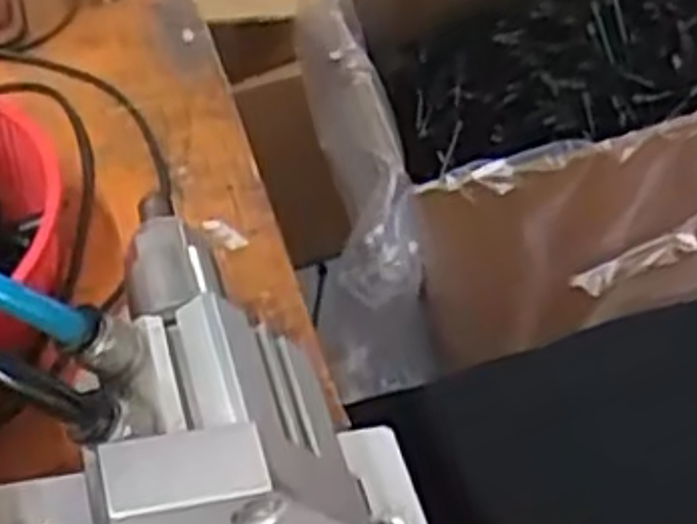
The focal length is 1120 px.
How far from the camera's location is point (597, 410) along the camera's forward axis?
1.823ft

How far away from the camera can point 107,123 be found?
1.599ft

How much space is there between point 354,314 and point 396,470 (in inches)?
21.66

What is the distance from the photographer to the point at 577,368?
0.57 m

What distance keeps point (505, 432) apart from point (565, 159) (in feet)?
0.98

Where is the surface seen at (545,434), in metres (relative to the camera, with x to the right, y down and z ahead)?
(0.098, 0.085, 0.558)

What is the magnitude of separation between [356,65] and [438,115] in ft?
0.66

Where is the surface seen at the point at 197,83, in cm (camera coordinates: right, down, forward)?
(-6.8, -8.0, 50.5)

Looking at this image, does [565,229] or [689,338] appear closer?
[689,338]

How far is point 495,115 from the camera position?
100.2 cm

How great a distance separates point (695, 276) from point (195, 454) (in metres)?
0.76

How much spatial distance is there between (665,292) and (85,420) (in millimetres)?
760

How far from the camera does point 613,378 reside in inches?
22.08

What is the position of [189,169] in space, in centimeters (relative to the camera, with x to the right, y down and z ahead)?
(-6.5, -3.8, 46.8)

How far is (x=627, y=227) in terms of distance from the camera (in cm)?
86.7

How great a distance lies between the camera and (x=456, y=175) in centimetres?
80.8

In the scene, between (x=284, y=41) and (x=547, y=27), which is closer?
(x=547, y=27)

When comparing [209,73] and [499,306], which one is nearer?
[209,73]

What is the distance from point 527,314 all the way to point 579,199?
13.9 cm

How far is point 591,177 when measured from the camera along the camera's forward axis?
32.04 inches

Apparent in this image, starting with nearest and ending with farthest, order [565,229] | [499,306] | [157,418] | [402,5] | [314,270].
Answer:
[157,418] < [565,229] < [499,306] < [402,5] < [314,270]

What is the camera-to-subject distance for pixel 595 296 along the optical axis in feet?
3.00

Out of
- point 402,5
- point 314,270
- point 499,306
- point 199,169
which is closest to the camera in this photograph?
point 199,169
